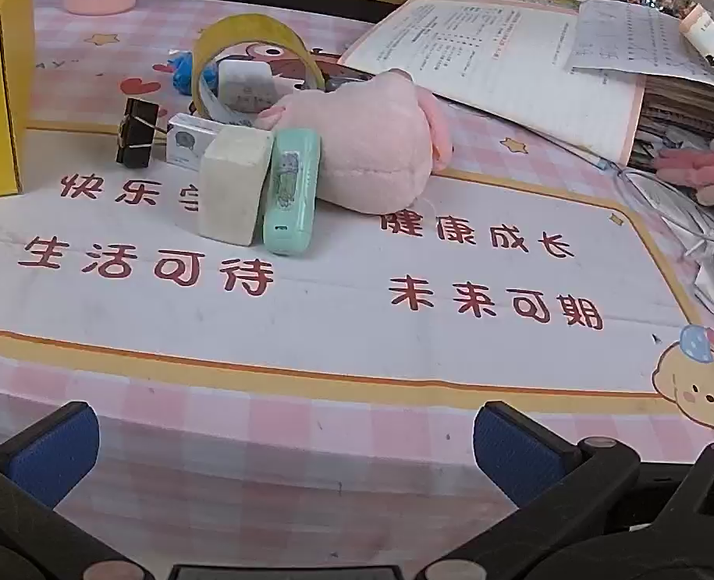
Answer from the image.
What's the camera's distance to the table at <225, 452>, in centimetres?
23.1 cm
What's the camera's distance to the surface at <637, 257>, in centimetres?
40.2 cm
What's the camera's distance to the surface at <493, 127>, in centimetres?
50.6 cm
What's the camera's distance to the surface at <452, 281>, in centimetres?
33.2 cm
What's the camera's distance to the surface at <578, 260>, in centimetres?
37.9 cm
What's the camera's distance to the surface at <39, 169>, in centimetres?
32.8 cm
